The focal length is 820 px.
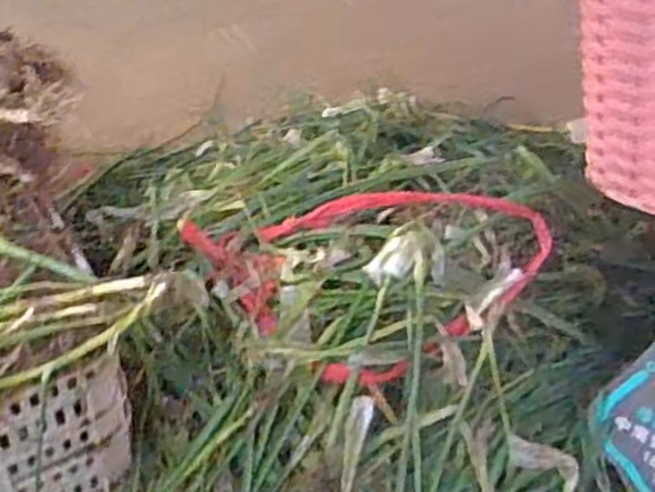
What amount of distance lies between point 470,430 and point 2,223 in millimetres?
521

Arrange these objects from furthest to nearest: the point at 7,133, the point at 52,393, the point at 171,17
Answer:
the point at 171,17
the point at 7,133
the point at 52,393

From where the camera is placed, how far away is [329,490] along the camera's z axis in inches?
33.53

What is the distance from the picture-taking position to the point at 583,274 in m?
0.959

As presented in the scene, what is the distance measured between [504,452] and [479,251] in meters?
0.203

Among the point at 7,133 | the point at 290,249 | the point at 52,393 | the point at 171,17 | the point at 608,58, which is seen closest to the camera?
the point at 608,58

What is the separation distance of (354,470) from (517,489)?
0.165m

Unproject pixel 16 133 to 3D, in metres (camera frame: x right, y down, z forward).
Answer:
(-0.328, -0.118, 0.831)

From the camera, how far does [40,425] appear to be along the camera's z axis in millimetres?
764

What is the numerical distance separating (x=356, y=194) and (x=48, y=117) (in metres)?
0.352

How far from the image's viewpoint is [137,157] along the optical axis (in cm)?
130.7

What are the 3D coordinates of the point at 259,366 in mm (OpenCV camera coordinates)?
(-73, 127, 874)

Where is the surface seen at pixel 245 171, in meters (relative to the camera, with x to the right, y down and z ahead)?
(-0.105, -0.095, 1.022)

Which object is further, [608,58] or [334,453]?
[334,453]

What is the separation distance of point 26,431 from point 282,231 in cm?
34.7

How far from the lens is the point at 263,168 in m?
1.014

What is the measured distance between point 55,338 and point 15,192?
0.191 m

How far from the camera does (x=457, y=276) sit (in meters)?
0.863

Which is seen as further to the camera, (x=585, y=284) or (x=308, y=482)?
(x=585, y=284)

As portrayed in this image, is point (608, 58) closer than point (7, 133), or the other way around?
point (608, 58)

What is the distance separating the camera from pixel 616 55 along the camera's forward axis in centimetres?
59.2

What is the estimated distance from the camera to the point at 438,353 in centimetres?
85.0

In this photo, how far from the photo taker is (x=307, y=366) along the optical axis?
855 millimetres
